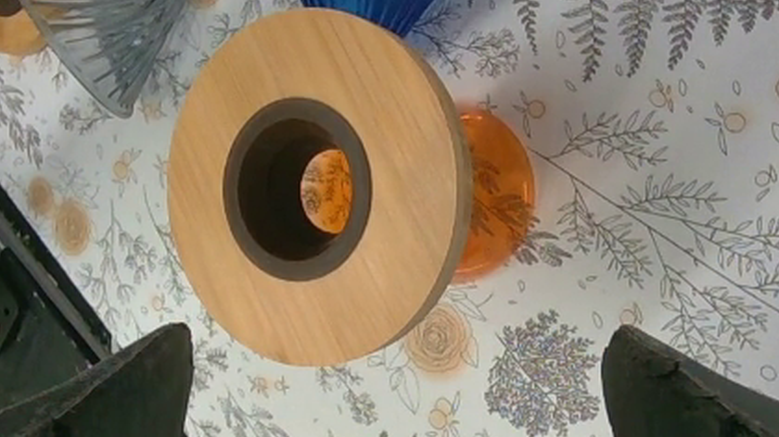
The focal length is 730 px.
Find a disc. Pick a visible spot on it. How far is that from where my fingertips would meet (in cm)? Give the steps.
Where the fingertips would meet: at (394, 344), depth ~ 14.9 cm
Disc: at (306, 84), depth ~ 23.9 cm
Ahead = object depth - fingertip depth = 23.9 - 14.9 = 9.0 cm
Right of the fingertips ~ -3.0 cm
Down from the fingertips ~ -7.5 cm
Total distance = sqrt(ahead**2 + right**2 + down**2) = sqrt(9.0**2 + (-3.0)**2 + (-7.5)**2) = 12.1 cm
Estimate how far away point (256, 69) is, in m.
0.248
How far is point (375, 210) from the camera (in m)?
0.230
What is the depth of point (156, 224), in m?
0.473
